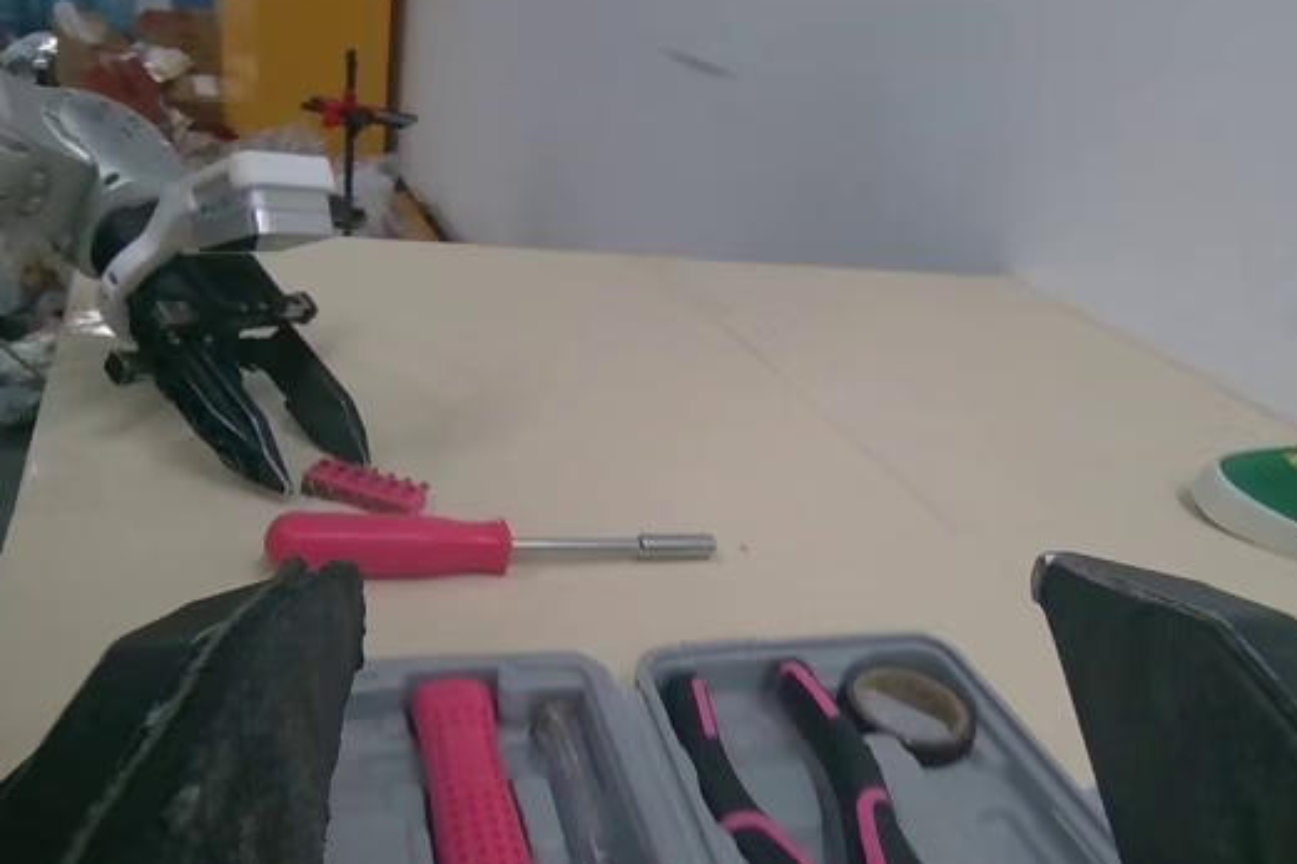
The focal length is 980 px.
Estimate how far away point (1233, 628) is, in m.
0.071
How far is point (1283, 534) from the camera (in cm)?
50.0
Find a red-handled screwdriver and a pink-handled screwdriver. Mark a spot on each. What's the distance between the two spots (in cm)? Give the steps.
Red-handled screwdriver: at (392, 549), depth ≈ 35.0 cm
Pink-handled screwdriver: at (479, 842), depth ≈ 23.4 cm
Difference in the image plane ≈ 8.2 cm
Depth difference = 35.0 - 23.4 = 11.6 cm
Distance = sqrt(difference in the image plane^2 + depth difference^2) = sqrt(8.2^2 + 11.6^2) = 14.2 cm
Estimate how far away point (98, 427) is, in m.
0.404
